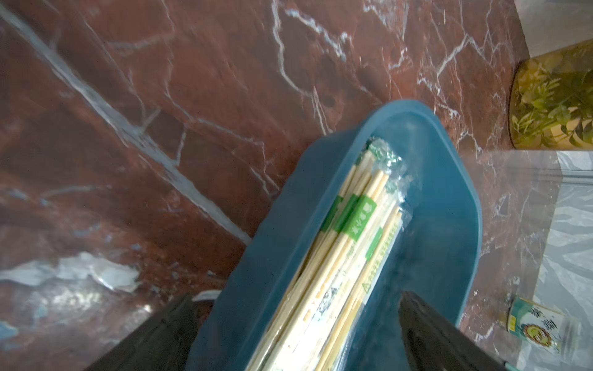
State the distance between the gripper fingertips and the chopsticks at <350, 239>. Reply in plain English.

The distance from the fingertips to the chopsticks at <350, 239> is 52 mm.

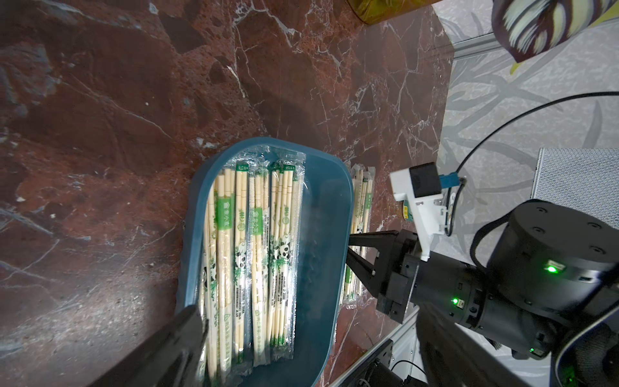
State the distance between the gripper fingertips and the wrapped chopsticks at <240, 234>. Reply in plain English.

The distance from the fingertips to the wrapped chopsticks at <240, 234> is 130 mm.

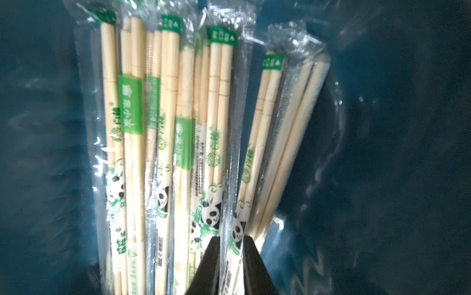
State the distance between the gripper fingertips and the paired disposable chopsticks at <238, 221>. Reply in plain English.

The distance from the fingertips to the paired disposable chopsticks at <238, 221> is 12 mm.

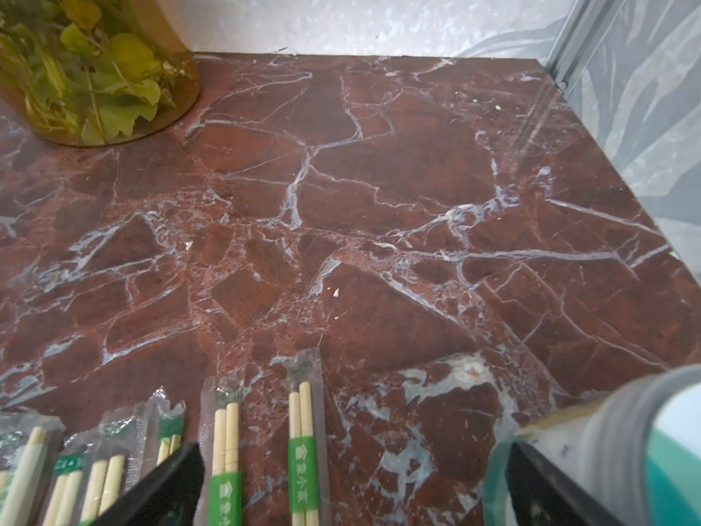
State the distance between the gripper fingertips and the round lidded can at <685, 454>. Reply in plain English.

The distance from the fingertips to the round lidded can at <685, 454> is 83 mm.

